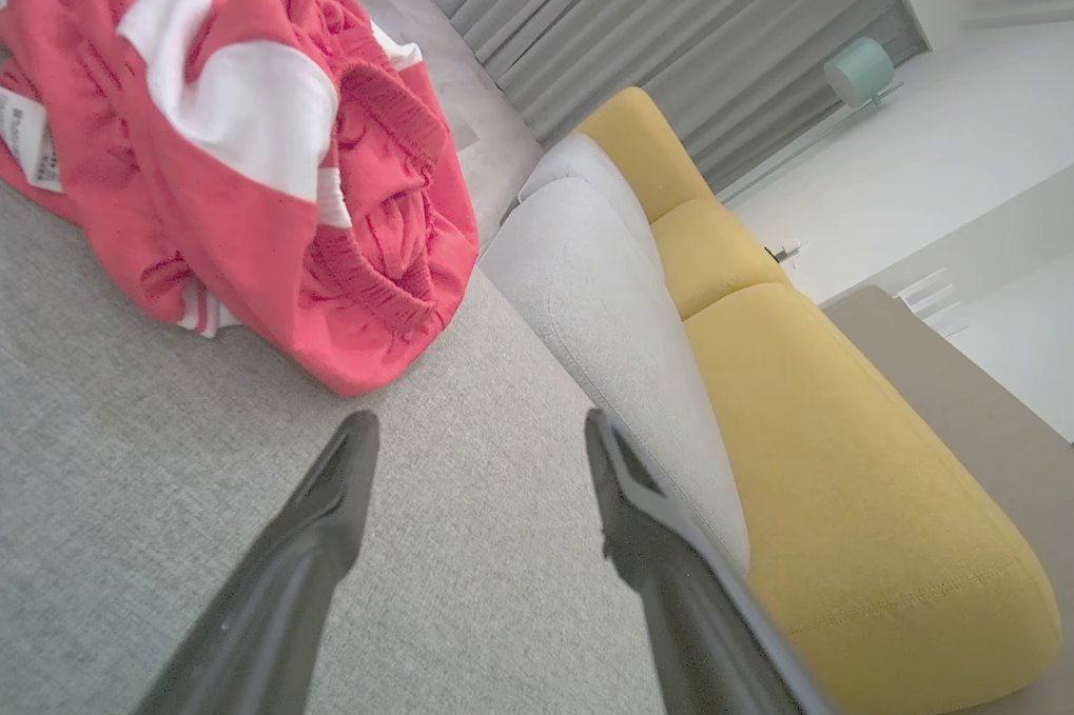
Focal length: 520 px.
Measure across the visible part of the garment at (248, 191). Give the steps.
True size: about 19.7 cm
Endpoints: (21, 191), (465, 191)
Size in pixels = 465 - 21 = 444 px
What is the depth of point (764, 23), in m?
2.909
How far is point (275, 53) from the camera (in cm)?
13.6
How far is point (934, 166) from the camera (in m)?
1.911
